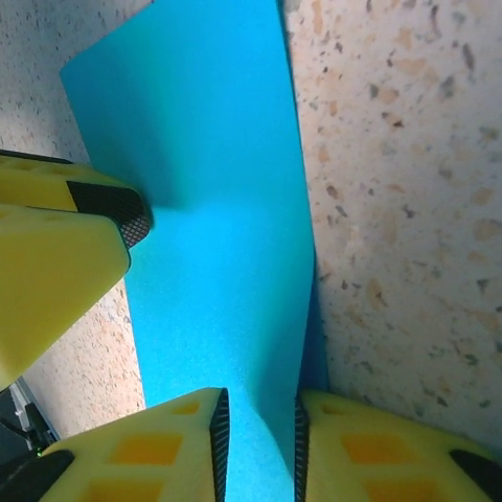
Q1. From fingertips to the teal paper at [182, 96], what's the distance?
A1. Right now, the teal paper is 7.5 cm from the gripper tips.

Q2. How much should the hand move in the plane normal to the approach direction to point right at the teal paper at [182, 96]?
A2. Aligning the claw with the teal paper at [182, 96] in the gripper's frame takes 1.8 cm left and 6.3 cm up.

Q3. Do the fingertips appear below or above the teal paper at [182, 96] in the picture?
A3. In the picture, the fingertips are below the teal paper at [182, 96].

